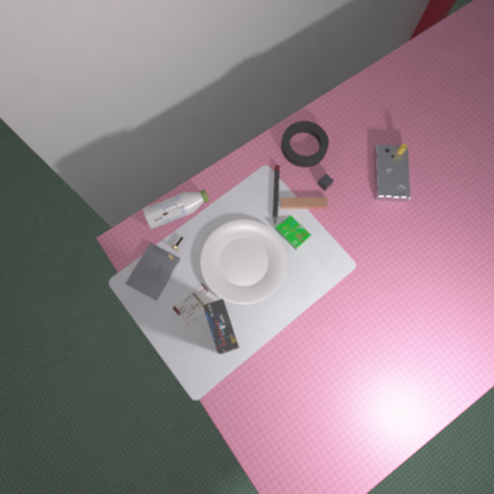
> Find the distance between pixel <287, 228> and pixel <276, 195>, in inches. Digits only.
3.3
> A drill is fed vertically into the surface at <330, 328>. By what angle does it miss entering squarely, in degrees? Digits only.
0
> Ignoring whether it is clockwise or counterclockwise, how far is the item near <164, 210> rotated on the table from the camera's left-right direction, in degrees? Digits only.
24
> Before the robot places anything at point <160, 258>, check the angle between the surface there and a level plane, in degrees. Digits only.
0
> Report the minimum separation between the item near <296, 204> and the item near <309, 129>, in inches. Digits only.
3.3
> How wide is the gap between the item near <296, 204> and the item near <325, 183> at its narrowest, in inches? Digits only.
0.8
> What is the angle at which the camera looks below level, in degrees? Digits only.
75
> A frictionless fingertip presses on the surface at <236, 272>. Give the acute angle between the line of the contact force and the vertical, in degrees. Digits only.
0
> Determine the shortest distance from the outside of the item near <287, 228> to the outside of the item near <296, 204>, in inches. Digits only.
0.6
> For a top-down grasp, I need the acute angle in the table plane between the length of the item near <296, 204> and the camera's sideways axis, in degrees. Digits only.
1
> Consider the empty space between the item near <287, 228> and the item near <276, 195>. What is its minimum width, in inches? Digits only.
0.3
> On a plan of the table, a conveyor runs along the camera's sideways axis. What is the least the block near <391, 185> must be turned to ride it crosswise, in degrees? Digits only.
2
